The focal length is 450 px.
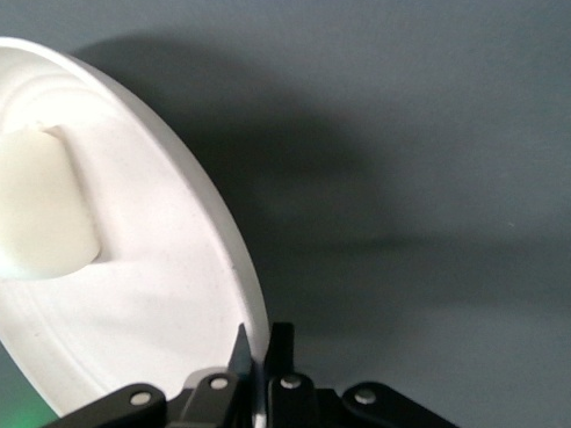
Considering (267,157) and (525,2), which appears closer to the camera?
(525,2)

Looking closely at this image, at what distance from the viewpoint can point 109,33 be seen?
0.582 ft

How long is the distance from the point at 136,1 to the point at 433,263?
16.0 cm

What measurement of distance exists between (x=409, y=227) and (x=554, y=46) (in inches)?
3.26

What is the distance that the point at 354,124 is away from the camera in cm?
17.0

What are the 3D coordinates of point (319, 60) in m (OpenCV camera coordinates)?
(0.012, -0.056, 0.161)

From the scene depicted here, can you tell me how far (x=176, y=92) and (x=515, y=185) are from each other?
0.137 m

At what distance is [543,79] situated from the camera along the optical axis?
14.4 centimetres

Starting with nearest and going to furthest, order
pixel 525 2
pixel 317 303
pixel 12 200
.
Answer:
1. pixel 525 2
2. pixel 12 200
3. pixel 317 303

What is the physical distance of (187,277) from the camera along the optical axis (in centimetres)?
18.3

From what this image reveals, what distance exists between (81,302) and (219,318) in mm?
84

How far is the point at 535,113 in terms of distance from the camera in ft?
0.493

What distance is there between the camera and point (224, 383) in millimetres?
121

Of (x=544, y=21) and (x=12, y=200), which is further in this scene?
(x=12, y=200)

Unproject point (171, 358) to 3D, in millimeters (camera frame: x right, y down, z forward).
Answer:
(-52, 65, 205)

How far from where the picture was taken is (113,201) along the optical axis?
0.186 meters

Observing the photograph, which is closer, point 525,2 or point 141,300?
point 525,2

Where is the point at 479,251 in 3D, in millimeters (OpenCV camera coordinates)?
(79, 15, 183)

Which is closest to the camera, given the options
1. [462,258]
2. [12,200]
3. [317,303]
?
[12,200]

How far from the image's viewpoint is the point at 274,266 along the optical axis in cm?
21.7

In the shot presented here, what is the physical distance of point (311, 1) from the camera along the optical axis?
0.496 feet

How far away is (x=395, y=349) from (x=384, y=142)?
0.361ft

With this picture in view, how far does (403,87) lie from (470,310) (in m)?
0.105
